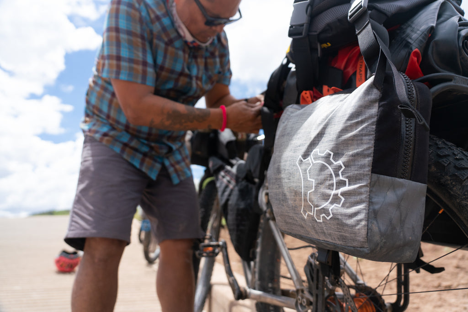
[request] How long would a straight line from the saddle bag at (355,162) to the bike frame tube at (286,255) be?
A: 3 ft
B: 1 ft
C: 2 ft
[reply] C: 2 ft
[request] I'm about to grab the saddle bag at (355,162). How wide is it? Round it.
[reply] 1 ft
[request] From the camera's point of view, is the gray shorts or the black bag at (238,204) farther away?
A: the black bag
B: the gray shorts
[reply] A: the black bag
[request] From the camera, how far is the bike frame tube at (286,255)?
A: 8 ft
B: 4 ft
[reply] B: 4 ft
